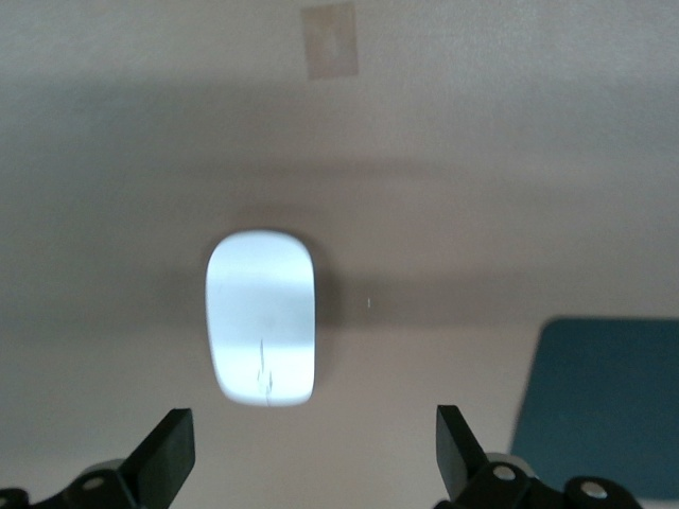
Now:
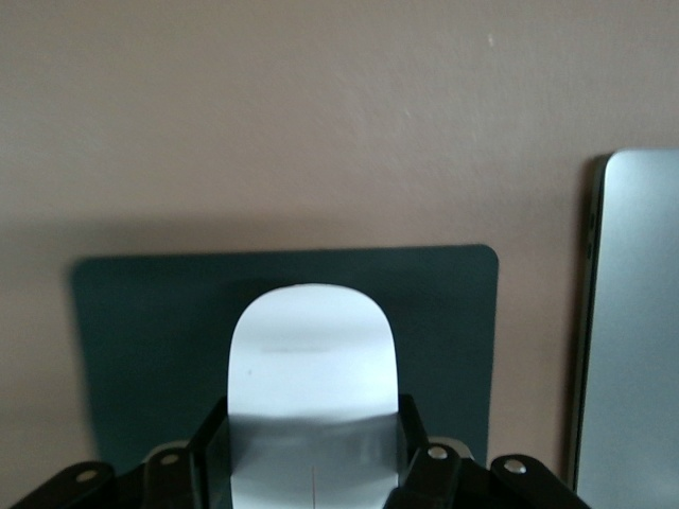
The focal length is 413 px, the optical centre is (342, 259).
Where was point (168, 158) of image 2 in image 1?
[652, 251]
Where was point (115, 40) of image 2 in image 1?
[650, 161]
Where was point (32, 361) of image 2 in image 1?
[496, 384]
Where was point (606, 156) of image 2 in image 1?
out of view
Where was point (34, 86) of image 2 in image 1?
[573, 195]
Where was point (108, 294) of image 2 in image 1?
[567, 343]
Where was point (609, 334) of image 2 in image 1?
out of view
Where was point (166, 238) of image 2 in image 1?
[626, 307]
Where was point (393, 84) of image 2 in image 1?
out of view
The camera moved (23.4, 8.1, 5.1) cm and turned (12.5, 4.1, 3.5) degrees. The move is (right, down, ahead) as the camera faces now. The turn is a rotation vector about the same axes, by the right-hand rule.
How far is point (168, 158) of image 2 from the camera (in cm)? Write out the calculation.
In image 1: (652, 251)
Lens distortion: small
Corrected for the turn = (652, 251) rotated by (-12.5, -4.1, -3.5) degrees = (614, 323)
Parallax in x = 614 − 168 = 446 px
Pixels from centre = 614 − 342 = 272 px
Depth = (focal length × move right − pixels from centre × move ahead) / parallax = (413 × 23.4 − 272 × 5.1) / 446 = (9664.2 − 1387.2) / 446 = 8277 / 446 = 18.6 cm
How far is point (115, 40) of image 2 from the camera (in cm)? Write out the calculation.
In image 1: (650, 161)
Lens distortion: small
Corrected for the turn = (650, 161) rotated by (-12.5, -4.1, -3.5) degrees = (595, 239)
Parallax in x = 595 − 115 = 480 px
Pixels from centre = 595 − 342 = 253 px
Depth = (focal length × move right − pixels from centre × move ahead) / parallax = (413 × 23.4 − 253 × 5.1) / 480 = (9664.2 − 1290.3) / 480 = 8373.9 / 480 = 17.4 cm
